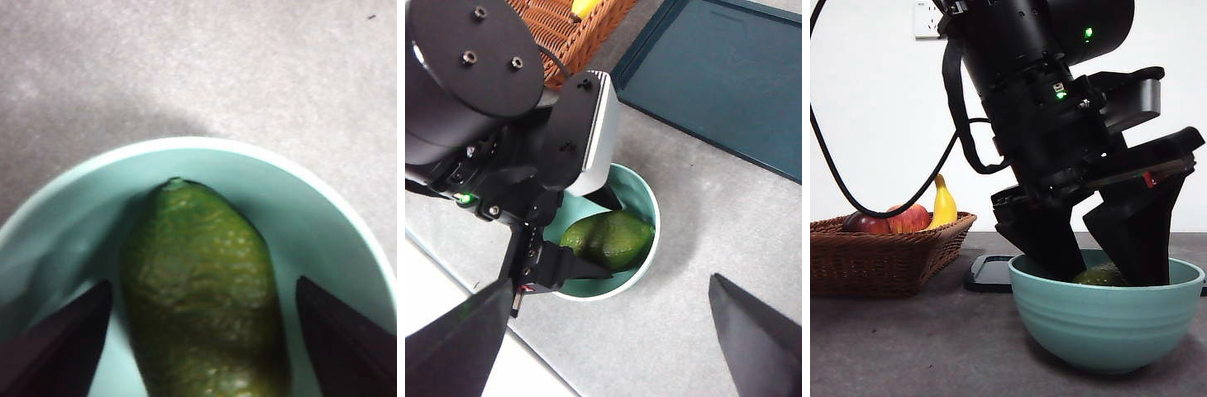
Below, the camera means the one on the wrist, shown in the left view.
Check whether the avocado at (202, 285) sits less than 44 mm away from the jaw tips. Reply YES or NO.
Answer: YES
